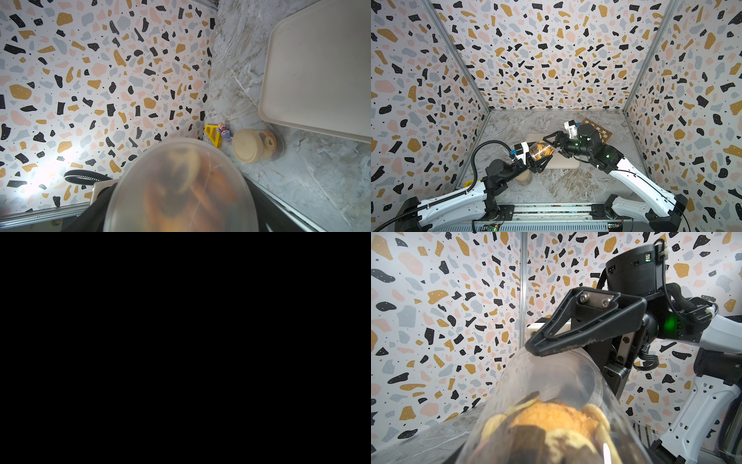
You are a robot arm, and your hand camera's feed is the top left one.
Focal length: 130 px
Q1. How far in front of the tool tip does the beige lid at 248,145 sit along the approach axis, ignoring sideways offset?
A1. 7.7 inches

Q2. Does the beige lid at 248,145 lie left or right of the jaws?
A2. right

